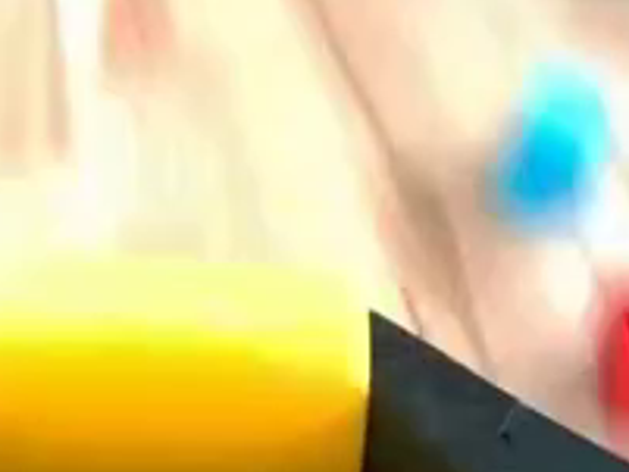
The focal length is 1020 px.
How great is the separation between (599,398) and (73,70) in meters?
0.203

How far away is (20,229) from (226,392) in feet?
0.795

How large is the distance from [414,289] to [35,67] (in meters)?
0.159

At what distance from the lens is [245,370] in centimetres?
8.6

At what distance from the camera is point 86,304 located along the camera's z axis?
8.7 centimetres

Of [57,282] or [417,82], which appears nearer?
[57,282]

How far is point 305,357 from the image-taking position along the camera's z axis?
0.088m

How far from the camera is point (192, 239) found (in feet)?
1.042

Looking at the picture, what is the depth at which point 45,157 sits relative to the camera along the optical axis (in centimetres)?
33.4

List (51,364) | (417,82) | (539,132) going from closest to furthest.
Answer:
(51,364)
(539,132)
(417,82)

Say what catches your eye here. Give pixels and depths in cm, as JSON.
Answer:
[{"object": "yellow brick", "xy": [158, 411], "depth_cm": 8.4}]

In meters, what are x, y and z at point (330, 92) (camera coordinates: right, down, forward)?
(0.004, -0.051, 0.373)

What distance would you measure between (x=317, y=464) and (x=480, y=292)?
23.5cm

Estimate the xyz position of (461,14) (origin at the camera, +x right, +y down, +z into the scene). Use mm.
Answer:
(53, -85, 411)

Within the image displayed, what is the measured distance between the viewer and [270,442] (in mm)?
86

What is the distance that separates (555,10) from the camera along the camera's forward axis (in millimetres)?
417

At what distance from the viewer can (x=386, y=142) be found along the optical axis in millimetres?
358
